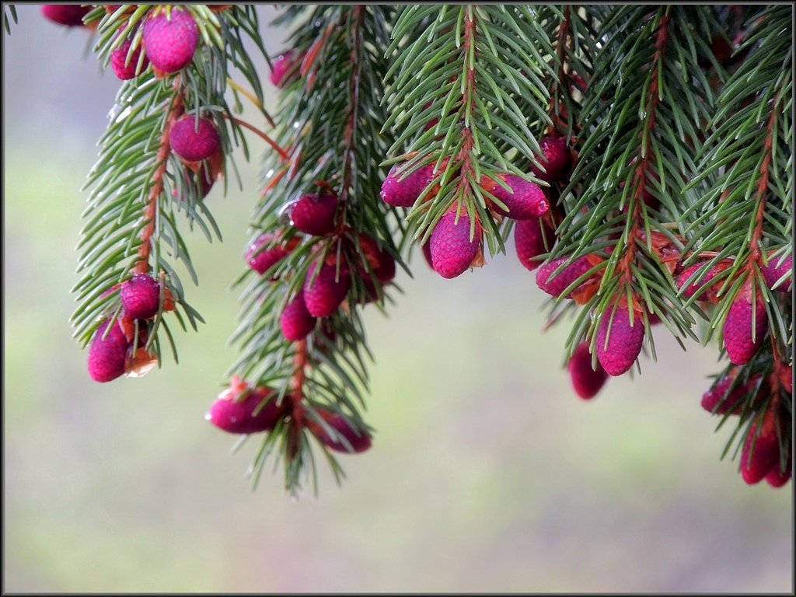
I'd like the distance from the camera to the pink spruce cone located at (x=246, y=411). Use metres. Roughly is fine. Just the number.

0.41

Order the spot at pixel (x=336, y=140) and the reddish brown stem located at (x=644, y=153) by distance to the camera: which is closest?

reddish brown stem located at (x=644, y=153)

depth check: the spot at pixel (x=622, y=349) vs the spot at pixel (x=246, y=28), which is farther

spot at pixel (x=246, y=28)

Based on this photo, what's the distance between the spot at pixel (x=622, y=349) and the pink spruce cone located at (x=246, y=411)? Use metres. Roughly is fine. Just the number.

0.14

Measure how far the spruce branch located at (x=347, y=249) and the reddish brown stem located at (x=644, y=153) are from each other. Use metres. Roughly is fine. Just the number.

0.09

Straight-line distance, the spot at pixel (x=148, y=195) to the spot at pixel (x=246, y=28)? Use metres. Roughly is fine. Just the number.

0.05

